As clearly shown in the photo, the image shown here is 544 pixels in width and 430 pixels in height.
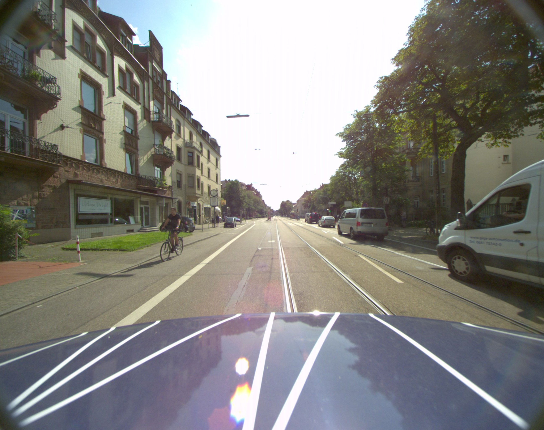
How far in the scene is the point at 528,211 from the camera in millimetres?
3685

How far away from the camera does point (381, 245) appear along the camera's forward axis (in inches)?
390

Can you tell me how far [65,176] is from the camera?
37.0 feet

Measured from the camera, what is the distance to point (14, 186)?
9.09 meters

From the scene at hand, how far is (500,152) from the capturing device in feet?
67.8

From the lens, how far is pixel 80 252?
8.49m

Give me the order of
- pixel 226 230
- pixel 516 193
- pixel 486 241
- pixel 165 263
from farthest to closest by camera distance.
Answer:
1. pixel 226 230
2. pixel 165 263
3. pixel 486 241
4. pixel 516 193

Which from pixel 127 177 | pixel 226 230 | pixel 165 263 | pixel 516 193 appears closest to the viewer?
pixel 516 193

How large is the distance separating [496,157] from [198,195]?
36.1 meters

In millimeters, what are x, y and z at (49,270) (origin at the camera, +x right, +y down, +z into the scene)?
(-7132, 1685, 6096)

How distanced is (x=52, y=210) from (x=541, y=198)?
1838cm

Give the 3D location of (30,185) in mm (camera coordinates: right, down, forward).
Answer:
(-12276, -1616, 9672)

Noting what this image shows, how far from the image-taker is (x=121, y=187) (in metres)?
15.4

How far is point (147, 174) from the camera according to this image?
18.5 metres

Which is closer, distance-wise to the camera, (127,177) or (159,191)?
(127,177)

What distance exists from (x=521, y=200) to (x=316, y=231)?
15.2 m

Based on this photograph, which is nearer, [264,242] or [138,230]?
[264,242]

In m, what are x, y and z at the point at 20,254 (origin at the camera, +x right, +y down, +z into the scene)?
(-9.07, 1.35, 6.86)

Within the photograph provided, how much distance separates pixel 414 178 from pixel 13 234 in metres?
36.0

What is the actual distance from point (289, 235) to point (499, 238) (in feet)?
39.6

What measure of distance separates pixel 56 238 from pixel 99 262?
6794 mm

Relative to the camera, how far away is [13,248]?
22.1 ft
